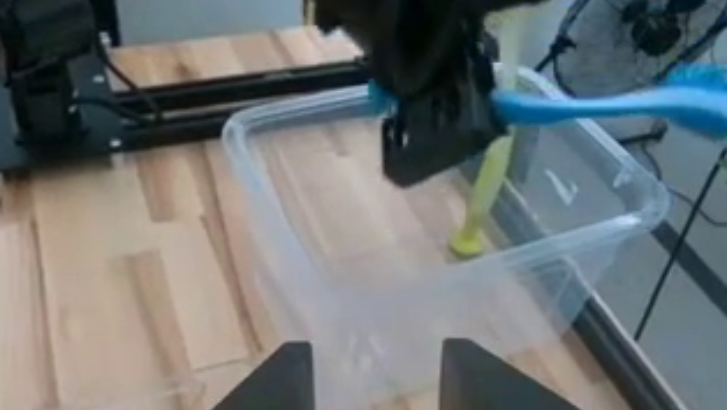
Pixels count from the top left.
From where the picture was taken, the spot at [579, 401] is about 550 mm away.
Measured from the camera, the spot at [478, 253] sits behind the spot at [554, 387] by 90 mm.
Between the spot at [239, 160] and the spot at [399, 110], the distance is 124 mm.
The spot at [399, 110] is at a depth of 404 mm.
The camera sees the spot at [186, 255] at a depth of 606 mm.
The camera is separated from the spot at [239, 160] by 477 mm.
